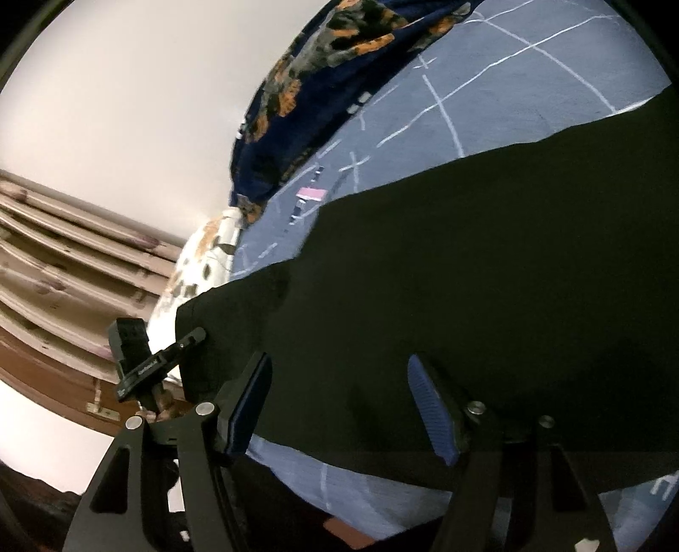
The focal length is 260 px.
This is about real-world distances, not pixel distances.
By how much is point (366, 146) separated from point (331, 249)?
5.88 inches

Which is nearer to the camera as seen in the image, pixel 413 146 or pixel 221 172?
pixel 413 146

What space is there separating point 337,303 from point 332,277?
2.4 cm

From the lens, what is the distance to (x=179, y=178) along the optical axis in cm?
73.9

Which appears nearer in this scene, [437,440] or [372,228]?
[437,440]

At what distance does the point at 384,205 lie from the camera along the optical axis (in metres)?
0.187

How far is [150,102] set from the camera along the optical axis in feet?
1.466

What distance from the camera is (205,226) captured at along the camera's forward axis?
89.0 centimetres

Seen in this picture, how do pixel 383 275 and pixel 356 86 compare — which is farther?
pixel 356 86

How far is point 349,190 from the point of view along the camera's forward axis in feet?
0.910

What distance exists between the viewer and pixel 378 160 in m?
0.248

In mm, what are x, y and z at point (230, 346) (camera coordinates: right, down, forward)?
(-133, 71, 300)

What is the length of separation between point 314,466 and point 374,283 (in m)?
0.154

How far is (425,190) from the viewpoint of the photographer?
0.519ft

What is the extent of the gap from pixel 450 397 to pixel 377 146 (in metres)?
0.263

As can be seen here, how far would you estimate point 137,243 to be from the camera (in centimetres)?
91.6

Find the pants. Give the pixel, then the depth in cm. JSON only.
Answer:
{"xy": [467, 276], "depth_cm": 12.2}

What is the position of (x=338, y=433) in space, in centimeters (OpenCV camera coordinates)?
(0.0, 10.0, 16.1)
